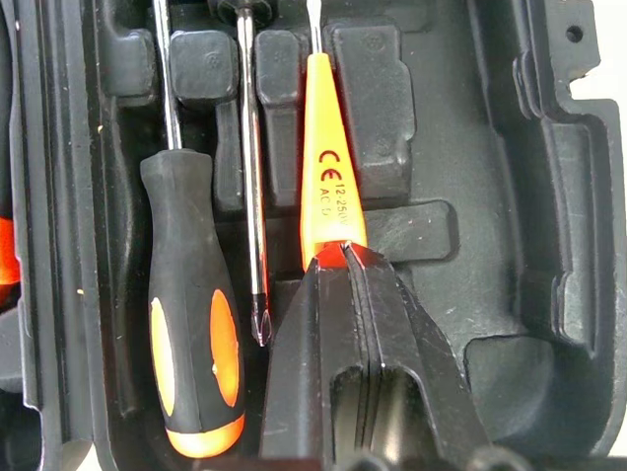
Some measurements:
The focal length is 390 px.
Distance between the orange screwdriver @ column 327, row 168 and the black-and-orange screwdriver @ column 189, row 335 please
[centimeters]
5.6
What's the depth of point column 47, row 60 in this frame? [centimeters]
10.1
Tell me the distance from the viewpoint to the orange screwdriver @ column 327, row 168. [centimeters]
10.2
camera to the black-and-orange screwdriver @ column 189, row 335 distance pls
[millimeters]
100
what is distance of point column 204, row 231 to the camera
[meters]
0.106
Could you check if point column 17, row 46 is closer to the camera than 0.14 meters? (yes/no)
Yes
